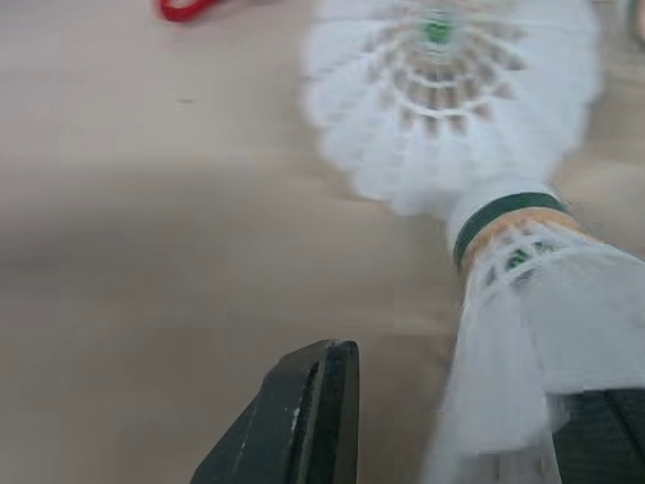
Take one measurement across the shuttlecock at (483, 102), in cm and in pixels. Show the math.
Physical size ≈ 8.6 cm
Edge pixels: (303, 102), (590, 102)
Size in the image = 590 - 303 = 287 px
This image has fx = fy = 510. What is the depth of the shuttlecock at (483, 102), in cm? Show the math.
Depth = focal length × physical size / size in the image = 510 × 8.6 / 287 = 15.3 cm
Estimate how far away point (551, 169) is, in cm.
14.0
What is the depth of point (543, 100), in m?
0.15
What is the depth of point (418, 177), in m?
0.14
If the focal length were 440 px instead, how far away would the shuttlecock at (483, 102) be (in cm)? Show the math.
Depth = focal length × physical size / size in the image = 440 × 8.6 / 287 = 13.2 cm
